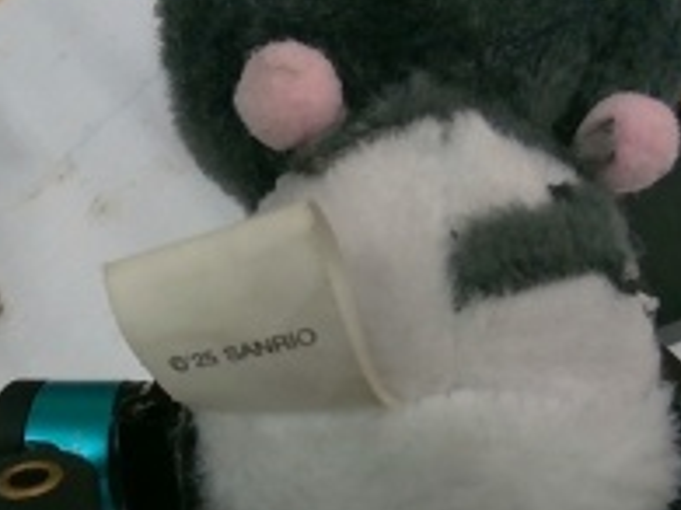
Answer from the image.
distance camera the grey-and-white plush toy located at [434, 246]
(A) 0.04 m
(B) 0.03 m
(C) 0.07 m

C

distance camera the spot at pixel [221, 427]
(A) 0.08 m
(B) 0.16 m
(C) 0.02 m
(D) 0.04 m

A

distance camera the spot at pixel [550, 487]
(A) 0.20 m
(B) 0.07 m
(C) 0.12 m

B

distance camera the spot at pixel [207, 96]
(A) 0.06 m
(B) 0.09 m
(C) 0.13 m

B

